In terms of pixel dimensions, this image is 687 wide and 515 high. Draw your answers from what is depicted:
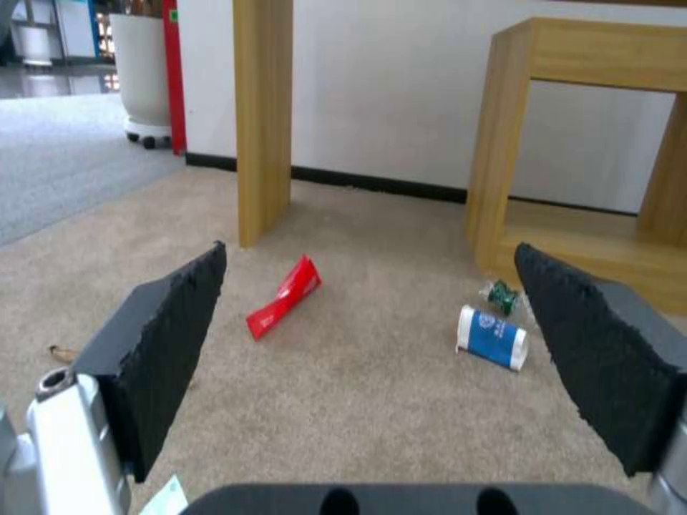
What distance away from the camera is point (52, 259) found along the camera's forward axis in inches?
32.72

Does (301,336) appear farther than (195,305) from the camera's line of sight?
Yes

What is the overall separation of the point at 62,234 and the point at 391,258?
909 millimetres

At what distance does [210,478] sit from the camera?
436mm

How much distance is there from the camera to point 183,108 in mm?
1706

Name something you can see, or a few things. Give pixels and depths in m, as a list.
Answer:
- blue-white cup (493, 338): 0.637 m
- tiny bottle (502, 295): 0.753 m
- red wrapper (283, 297): 0.706 m

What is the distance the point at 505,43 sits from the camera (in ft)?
3.002

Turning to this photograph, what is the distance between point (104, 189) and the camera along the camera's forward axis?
50.06 inches

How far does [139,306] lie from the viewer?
3.34 inches

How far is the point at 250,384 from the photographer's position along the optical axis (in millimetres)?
568

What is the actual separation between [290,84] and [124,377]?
1215 millimetres

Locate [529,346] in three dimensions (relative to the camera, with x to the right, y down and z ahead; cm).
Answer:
(37.7, 14.2, 69.9)

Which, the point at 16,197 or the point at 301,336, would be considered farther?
the point at 16,197

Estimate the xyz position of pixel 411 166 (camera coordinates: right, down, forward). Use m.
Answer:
(0.283, -0.276, 1.456)

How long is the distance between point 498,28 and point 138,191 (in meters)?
1.413

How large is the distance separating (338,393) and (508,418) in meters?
0.272

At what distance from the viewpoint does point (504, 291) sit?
0.763 meters

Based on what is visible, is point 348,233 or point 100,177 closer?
point 348,233
